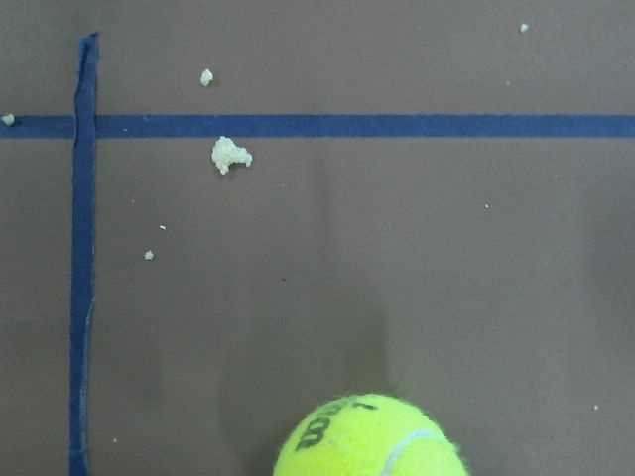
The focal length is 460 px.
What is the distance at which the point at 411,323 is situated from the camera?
19.4 cm

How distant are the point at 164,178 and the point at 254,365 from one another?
8.8 cm

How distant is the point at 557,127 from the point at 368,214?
88mm

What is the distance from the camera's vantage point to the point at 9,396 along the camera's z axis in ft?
0.634

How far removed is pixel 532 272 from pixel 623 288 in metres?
0.040

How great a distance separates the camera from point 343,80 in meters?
0.195

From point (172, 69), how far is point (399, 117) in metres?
0.098

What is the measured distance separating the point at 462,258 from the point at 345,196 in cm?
5.6

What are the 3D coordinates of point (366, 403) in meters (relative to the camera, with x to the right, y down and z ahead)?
(0.017, 0.056, 0.159)

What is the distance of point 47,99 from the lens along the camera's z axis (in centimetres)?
19.5

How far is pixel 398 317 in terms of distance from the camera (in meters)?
0.194

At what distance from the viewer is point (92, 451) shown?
0.193 metres

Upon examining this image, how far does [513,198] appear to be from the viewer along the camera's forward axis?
195 millimetres

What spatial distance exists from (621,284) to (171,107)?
205 mm

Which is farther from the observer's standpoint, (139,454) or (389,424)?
(139,454)

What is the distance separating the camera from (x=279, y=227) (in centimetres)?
19.5

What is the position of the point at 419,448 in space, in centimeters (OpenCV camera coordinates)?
(3.1, 6.4, 14.1)

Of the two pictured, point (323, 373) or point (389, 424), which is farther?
point (323, 373)

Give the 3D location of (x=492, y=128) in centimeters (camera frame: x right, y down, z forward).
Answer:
(7.4, -4.7, 19.5)

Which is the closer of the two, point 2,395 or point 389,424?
point 389,424

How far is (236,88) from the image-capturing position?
7.69 inches
